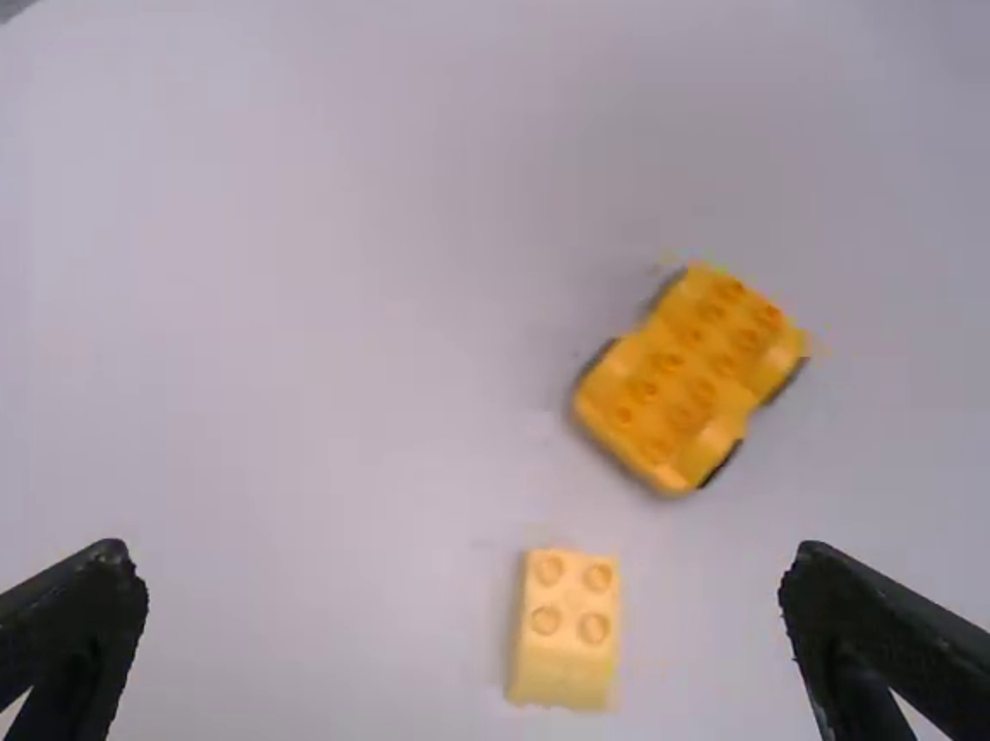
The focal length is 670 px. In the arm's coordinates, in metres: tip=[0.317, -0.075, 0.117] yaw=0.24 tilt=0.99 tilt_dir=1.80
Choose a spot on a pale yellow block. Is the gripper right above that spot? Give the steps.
Pale yellow block: pixel (568, 616)
Where the gripper would land: (455, 666)
Error right in the picture ≈ 0.037 m
Error up in the picture ≈ 0.013 m
Picture right, in the arm's axes = (cos(yaw), sin(yaw)) = (cos(0.24), sin(0.24)) = (0.971, 0.238)
Picture up, in the arm's axes = (-sin(yaw), cos(yaw)) = (-0.238, 0.971)
Move = error right × picture right + error up × picture up = 0.037 × (0.971, 0.238) + 0.013 × (-0.238, 0.971) = (0.033, 0.021) m
Target = tip + move = (0.317, -0.075) + (0.033, 0.021) = (0.350, -0.054) m
Distance to move = √(0.033² + 0.021²) = 0.039 m
Lined up (within 0.02 m)? 0.039 ≥ 0.02, so no
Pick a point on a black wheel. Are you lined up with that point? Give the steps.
Black wheel: pixel (706, 479)
Where the gripper would land: (455, 666)
Error right in the picture ≈ 0.096 m
Error up in the picture ≈ 0.063 m
Picture right, in the arm's axes = (cos(yaw), sin(yaw)) = (cos(0.24), sin(0.24)) = (0.971, 0.238)
Picture up, in the arm's axes = (-sin(yaw), cos(yaw)) = (-0.238, 0.971)
Move = error right × picture right + error up × picture up = 0.096 × (0.971, 0.238) + 0.063 × (-0.238, 0.971) = (0.078, 0.084) m
Target = tip + move = (0.317, -0.075) + (0.078, 0.084) = (0.395, 0.009) m
Distance to move = √(0.078² + 0.084²) = 0.115 m
Lined up (within 0.02 m)? 0.115 ≥ 0.02, so no
